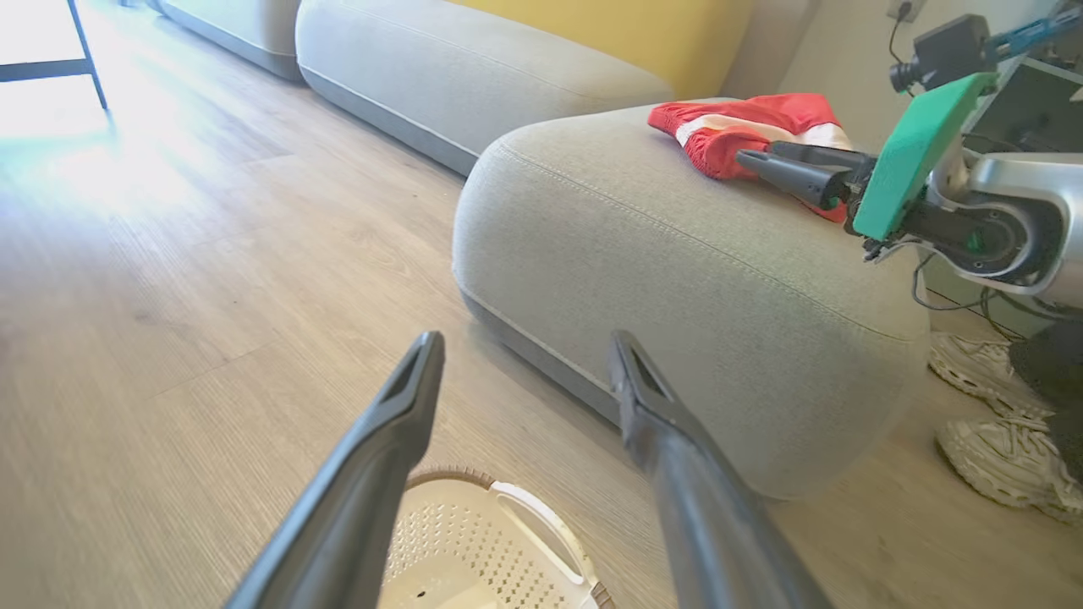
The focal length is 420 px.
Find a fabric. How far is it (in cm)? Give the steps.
Location: (611, 242)
Opposite edges: (488, 148), (900, 413)
Size in the image = √((900 − 488)² + (413 − 148)²) = 490 px
Actual size ≈ 52.8 cm
Distance = focal length × actual size / size in the image = 420 × 52.8 / 490 = 45.3 cm
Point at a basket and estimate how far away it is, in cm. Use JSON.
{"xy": [486, 552], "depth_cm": 40.0}
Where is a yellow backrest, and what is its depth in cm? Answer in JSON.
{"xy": [674, 36], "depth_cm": 119.0}
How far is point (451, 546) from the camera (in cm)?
41.4
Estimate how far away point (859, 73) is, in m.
1.339
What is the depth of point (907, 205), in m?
0.273
